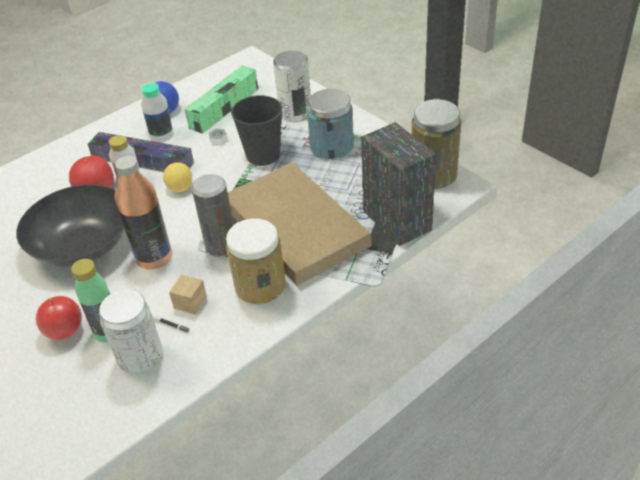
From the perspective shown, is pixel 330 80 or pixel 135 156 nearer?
pixel 135 156

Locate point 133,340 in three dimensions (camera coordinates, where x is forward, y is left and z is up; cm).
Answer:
(102.4, 24.8, -13.4)

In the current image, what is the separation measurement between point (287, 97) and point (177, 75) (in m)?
1.789

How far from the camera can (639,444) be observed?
1315mm

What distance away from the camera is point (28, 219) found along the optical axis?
1.264 meters

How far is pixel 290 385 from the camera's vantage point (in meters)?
1.989

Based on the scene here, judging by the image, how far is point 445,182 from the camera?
1.304 meters

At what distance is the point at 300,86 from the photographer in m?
1.434

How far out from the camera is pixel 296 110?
4.810 feet

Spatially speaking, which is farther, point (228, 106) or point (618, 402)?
point (228, 106)

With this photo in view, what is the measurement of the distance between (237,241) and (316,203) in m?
0.211

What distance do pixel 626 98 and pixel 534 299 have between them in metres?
2.445

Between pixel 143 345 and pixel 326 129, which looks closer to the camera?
pixel 143 345

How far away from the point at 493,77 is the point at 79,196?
2047 mm

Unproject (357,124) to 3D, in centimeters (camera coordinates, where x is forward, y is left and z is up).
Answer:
(147.0, -7.2, 22.1)

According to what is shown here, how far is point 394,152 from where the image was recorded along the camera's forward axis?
3.759ft

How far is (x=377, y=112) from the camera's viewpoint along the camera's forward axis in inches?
111.84
